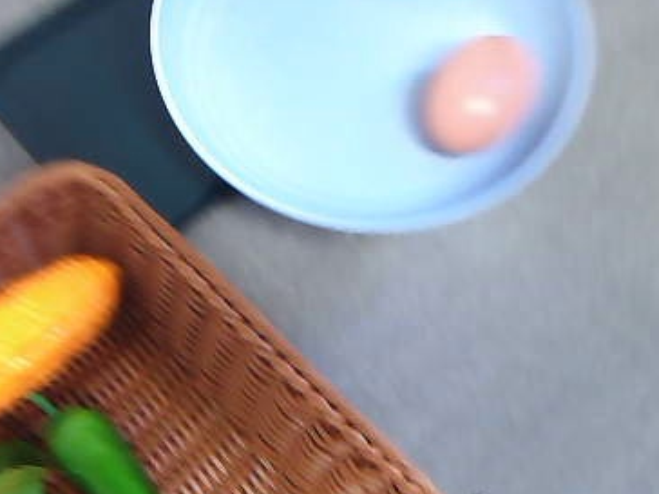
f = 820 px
- Do you know how wide the pinkish-brown egg @ (x=484, y=89) is?
Options: 6.8 centimeters | 3.1 centimeters
- 6.8 centimeters
- Which has more distance from the camera: the green pepper @ (x=95, y=456) or the light-blue plate @ (x=306, y=8)?
Options: the light-blue plate | the green pepper
- the light-blue plate
- Report the depth value at the pinkish-brown egg @ (x=484, y=89).
Options: 190.4 centimeters | 89.3 centimeters | 406.2 centimeters | 41.9 centimeters
- 41.9 centimeters
